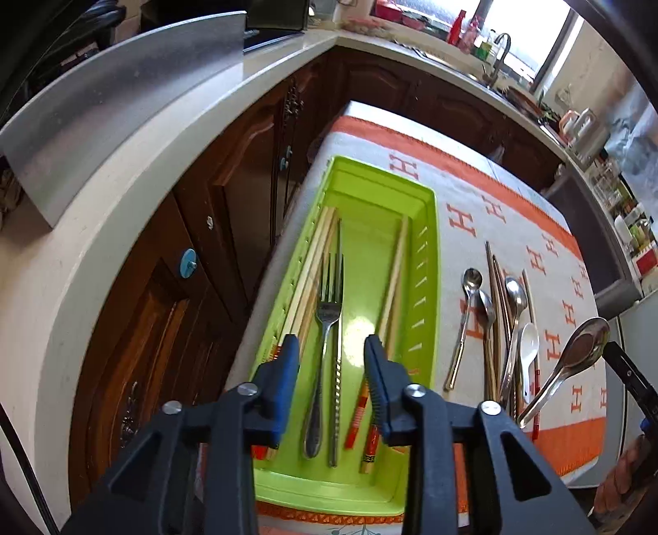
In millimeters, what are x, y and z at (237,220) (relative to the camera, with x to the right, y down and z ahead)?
(-162, -105, 427)

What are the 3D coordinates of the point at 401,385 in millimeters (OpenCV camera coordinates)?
(26, 38, 82)

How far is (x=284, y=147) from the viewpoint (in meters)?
0.57

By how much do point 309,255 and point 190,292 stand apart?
0.629 ft

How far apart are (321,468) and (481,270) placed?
27.8cm

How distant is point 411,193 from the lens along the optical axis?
0.26m

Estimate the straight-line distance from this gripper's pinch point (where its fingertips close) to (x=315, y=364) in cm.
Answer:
6.5

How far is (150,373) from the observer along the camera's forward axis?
232mm

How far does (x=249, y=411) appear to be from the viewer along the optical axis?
0.07 m

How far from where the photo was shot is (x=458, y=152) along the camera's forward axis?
42.7 centimetres

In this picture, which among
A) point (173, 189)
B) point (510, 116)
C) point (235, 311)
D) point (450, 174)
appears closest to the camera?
point (173, 189)

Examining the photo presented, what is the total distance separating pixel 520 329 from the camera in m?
0.25

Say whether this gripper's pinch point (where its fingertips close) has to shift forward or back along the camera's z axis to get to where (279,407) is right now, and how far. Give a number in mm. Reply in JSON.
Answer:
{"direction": "back", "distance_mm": 58}

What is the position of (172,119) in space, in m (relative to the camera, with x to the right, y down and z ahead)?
(-0.137, -0.141, 0.159)

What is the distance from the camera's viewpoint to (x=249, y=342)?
18.9cm

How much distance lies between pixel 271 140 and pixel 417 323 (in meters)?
0.47

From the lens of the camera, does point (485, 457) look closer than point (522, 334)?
Yes

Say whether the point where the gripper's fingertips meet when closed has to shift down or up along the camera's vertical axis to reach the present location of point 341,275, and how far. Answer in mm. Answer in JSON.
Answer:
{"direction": "up", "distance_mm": 38}

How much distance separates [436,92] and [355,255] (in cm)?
85.6

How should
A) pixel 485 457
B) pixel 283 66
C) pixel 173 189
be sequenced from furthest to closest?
1. pixel 283 66
2. pixel 173 189
3. pixel 485 457

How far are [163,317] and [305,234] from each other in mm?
212

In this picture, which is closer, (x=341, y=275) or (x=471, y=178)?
(x=341, y=275)

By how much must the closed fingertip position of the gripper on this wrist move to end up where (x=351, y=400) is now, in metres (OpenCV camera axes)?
(0.019, 0.059, 0.049)

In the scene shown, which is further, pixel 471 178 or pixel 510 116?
pixel 510 116

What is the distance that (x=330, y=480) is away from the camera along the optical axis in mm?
146

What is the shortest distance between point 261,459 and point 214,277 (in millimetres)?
311

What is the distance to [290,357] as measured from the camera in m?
0.10
